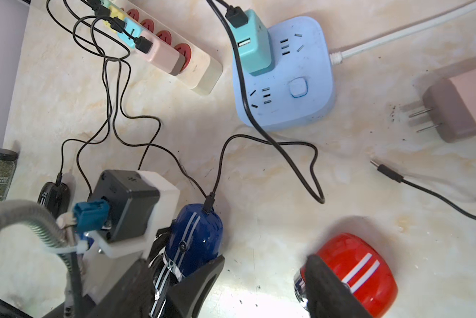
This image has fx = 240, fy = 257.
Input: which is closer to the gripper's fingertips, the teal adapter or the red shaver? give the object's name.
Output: the red shaver
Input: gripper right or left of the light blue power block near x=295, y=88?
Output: left
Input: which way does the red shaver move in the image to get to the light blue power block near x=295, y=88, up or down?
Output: up
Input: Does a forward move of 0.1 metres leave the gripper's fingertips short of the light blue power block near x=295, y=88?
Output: yes
